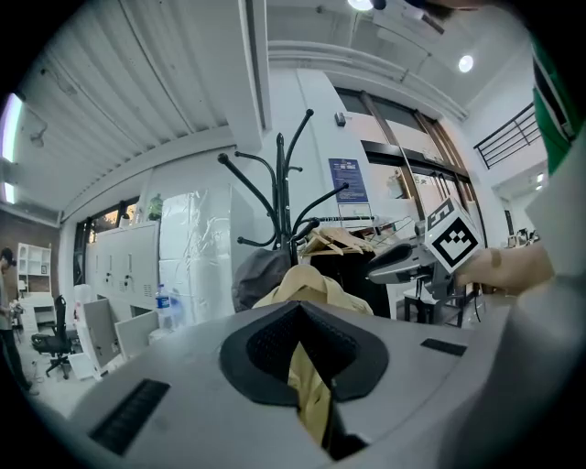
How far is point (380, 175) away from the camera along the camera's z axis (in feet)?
5.296

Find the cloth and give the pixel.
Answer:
(306, 403)

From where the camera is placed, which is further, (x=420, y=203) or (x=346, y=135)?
(x=420, y=203)

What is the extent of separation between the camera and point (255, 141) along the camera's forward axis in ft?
3.560

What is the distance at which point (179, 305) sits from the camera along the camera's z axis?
50.3 centimetres

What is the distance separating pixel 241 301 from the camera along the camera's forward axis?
24.4 centimetres

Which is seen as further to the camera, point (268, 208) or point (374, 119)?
point (374, 119)

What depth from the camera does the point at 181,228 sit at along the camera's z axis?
0.558m

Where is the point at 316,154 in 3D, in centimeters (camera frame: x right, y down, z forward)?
(19.4, -74.9, 117.9)

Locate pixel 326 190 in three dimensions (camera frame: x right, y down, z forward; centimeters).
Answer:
(25.8, -37.0, 110.8)

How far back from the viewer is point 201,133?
1.050 meters

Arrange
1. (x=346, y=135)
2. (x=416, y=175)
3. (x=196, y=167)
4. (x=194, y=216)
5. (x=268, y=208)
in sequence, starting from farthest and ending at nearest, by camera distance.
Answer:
(x=416, y=175), (x=346, y=135), (x=196, y=167), (x=194, y=216), (x=268, y=208)

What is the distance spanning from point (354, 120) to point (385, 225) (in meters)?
2.083

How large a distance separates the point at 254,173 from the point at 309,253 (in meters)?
0.813

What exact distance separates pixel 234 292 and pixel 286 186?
0.303 meters

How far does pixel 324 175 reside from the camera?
1134mm

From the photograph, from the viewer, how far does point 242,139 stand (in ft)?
3.401

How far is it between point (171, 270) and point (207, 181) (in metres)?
0.866
